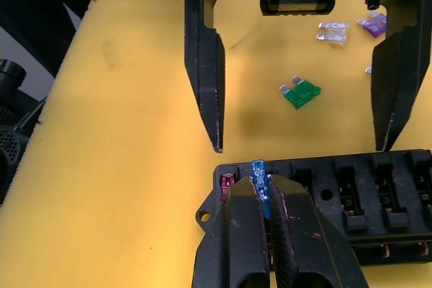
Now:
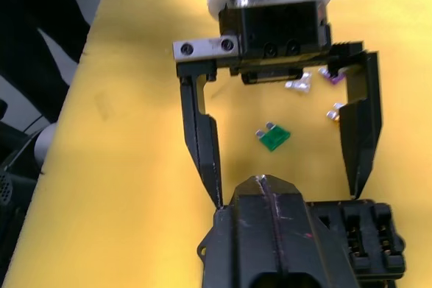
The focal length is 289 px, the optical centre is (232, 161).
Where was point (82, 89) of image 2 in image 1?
[89, 36]
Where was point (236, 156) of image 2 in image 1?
[254, 108]
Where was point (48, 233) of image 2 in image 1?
[41, 184]
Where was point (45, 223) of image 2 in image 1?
[39, 174]
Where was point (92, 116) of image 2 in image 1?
[97, 64]
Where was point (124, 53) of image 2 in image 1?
[137, 0]
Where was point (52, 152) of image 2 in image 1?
[51, 100]
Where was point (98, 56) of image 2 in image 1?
[109, 3]
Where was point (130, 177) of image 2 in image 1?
[134, 129]
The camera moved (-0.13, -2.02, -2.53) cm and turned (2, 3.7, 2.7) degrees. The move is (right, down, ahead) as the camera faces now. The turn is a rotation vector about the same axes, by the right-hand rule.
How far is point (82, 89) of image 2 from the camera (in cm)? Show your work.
Same point in image 1: (89, 36)
Lens distortion: small
Without the rotation = (89, 36) rotated by (-2, -3.7, -2.7) degrees = (62, 51)
Parallax in y = 51 - 89 = -38 px
Pixels from centre = 51 - 161 = -110 px
Depth = (focal length * move down - pixels from centre * move ahead) / parallax = (289 * (-2.02) - (-110) * (-2.53)) / (-38) = (-583.78 - 278.3) / (-38) = -862.08 / (-38) = 22.7 cm
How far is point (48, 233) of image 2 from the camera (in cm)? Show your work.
Same point in image 1: (41, 184)
Lens distortion: small
Without the rotation = (41, 184) rotated by (-2, -3.7, -2.7) degrees = (14, 205)
Parallax in x = 14 - 48 = -34 px
Pixels from centre = 14 - 232 = -218 px
Depth = (focal length * move right - pixels from centre * move ahead) / parallax = (289 * (-0.13) - (-218) * (-2.53)) / (-34) = (-37.57 - 551.54) / (-34) = -589.11 / (-34) = 17.3 cm
